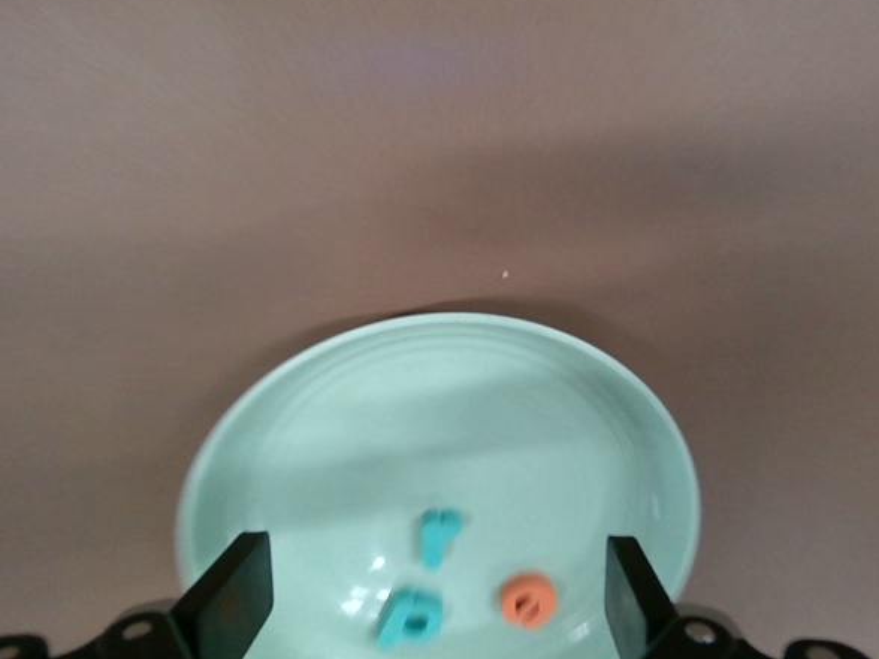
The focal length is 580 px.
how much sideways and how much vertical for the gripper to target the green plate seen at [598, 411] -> 2.2 in to the right, 0.9 in up.
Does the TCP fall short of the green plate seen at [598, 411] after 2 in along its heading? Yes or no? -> Yes.
